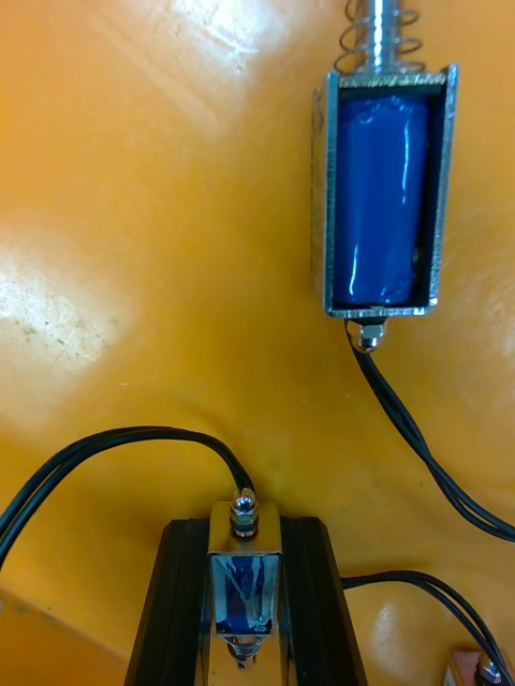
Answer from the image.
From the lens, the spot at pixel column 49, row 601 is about 119mm away.
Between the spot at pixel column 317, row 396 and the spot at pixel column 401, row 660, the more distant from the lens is the spot at pixel column 401, row 660.
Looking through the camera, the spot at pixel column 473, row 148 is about 65mm away.
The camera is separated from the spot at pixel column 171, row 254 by 75mm.
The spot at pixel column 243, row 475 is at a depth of 92mm.
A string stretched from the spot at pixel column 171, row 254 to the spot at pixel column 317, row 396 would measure 39mm.
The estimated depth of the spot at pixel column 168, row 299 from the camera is 79mm.
